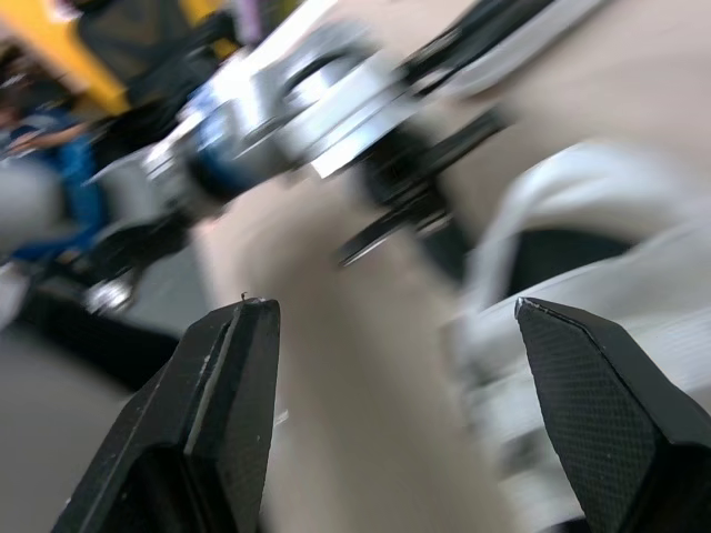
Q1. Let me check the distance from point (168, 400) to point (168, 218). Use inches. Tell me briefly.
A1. Straight line: 10.7 inches.

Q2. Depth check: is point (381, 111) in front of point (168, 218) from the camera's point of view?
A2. Yes

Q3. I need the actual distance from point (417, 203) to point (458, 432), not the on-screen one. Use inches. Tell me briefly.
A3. Approximately 4.5 inches.

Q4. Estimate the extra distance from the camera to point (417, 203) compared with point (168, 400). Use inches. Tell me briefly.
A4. That's about 6.6 inches.

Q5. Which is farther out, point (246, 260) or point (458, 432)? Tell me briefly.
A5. Probably point (246, 260).

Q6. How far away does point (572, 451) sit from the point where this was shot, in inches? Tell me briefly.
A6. Roughly 3.1 inches.

